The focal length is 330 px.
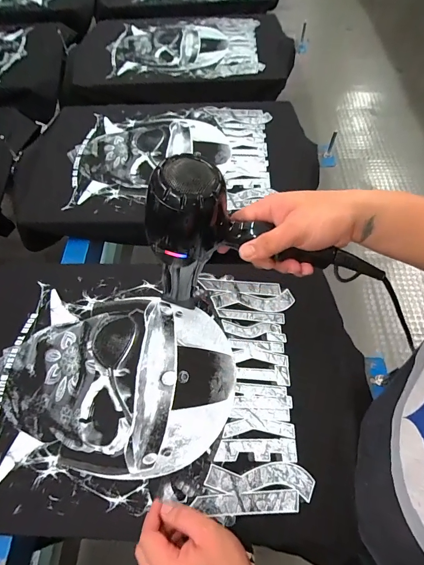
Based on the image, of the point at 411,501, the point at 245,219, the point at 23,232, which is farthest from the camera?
the point at 23,232

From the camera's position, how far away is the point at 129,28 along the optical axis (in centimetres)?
106.5

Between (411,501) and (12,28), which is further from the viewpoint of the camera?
(12,28)

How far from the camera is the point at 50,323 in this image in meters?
0.558

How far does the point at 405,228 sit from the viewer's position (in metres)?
0.342

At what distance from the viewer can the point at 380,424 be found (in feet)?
1.146

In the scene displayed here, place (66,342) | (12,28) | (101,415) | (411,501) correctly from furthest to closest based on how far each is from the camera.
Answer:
(12,28), (66,342), (101,415), (411,501)

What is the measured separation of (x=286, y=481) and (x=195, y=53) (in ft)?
3.675

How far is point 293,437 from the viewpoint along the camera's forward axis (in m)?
0.457

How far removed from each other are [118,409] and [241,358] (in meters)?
0.199

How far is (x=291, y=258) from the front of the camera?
365 millimetres

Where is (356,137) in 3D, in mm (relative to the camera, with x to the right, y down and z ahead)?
(921, -922, 2095)

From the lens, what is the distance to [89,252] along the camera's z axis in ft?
2.418

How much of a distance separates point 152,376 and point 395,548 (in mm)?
347

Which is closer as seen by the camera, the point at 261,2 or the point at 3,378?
the point at 3,378

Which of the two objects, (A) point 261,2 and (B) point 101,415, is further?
(A) point 261,2

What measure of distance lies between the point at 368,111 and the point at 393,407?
2455 mm

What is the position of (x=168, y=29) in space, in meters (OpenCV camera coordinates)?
(-0.142, -0.824, 1.072)

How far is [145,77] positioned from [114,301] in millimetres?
711

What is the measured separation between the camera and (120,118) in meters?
0.843

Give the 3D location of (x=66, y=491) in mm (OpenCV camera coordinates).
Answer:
(-192, 276, 436)

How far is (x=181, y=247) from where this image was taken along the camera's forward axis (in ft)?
1.296

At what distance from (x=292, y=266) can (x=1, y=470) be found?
0.472 metres
